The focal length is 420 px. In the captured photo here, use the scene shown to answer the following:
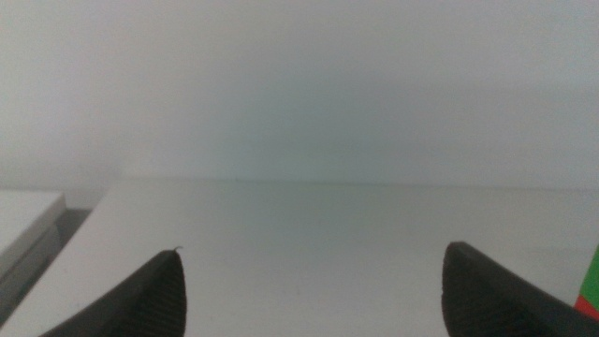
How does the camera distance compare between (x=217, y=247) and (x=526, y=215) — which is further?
(x=526, y=215)

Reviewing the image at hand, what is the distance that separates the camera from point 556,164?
677 mm

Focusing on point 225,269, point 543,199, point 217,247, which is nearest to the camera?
point 225,269

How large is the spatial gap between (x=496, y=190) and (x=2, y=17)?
74.8 cm

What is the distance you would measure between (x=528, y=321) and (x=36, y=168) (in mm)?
694

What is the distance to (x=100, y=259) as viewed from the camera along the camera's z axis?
456 mm

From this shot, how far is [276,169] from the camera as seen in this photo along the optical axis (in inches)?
25.58

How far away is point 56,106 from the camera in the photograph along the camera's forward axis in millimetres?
590

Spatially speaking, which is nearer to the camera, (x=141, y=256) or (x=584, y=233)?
(x=141, y=256)

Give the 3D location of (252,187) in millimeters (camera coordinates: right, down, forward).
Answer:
(-71, 29, 638)

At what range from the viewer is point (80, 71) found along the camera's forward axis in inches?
22.56

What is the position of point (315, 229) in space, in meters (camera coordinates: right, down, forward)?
(0.021, 0.078, 0.539)

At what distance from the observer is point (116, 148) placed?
621 millimetres

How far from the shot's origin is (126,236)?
49.9cm

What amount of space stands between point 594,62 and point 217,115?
552mm

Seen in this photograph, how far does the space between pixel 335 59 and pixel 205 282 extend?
0.34 meters

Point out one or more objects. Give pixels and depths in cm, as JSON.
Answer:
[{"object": "green cube", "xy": [593, 271], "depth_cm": 33.4}]

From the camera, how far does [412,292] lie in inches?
17.33
